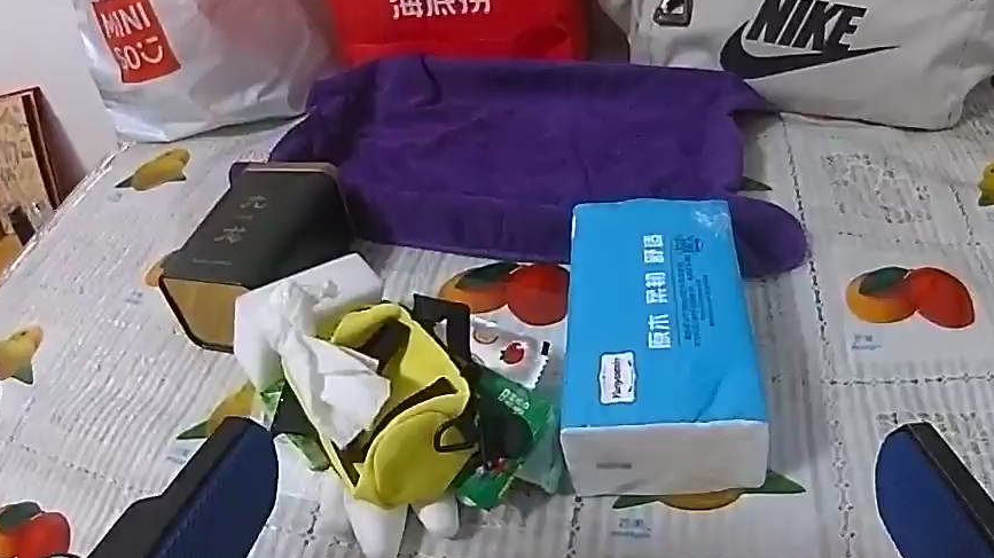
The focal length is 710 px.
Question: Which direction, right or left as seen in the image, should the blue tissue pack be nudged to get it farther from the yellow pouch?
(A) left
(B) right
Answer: (B)

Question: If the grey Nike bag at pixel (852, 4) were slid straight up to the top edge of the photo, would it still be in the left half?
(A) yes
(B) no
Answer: (B)

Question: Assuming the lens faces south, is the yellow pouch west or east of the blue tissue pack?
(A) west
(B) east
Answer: (B)

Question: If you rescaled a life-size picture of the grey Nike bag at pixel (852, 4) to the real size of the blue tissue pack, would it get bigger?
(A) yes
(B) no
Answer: (B)

